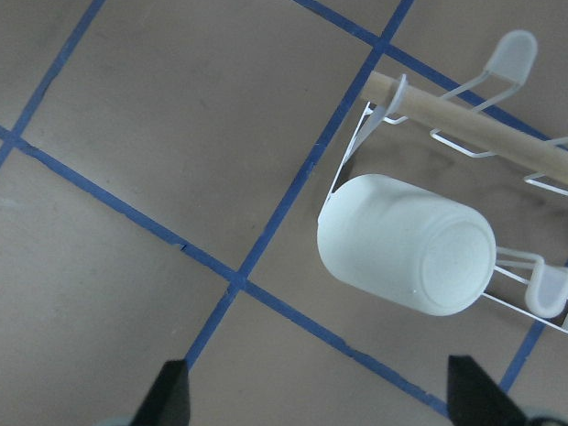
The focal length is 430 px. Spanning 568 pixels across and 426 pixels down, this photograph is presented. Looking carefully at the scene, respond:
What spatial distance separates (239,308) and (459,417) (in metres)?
0.247

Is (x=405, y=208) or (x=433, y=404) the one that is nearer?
(x=405, y=208)

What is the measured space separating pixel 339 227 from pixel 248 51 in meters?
0.201

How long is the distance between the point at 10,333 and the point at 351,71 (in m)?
0.373

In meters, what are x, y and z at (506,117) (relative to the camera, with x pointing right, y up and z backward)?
(0.189, 0.081, -0.361)

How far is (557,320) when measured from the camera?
0.354 m

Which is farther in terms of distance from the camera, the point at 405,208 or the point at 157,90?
the point at 157,90

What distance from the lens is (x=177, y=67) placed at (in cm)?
37.3

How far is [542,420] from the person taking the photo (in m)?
0.104

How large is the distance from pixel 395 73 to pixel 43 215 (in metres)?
0.330

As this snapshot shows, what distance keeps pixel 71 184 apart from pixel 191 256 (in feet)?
0.405

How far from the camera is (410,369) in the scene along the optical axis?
1.174ft

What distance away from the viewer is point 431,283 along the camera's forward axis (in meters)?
0.206

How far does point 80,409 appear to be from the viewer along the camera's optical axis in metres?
0.365

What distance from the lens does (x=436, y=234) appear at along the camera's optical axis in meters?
0.205

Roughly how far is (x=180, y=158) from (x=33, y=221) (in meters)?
0.141

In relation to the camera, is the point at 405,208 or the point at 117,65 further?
the point at 117,65

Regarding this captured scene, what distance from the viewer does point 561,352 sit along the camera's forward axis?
353mm

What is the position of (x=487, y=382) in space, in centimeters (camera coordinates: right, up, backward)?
(6.0, -5.0, -12.4)

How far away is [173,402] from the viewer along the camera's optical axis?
126 mm

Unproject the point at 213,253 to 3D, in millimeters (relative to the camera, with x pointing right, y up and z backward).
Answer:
(-60, -35, -366)
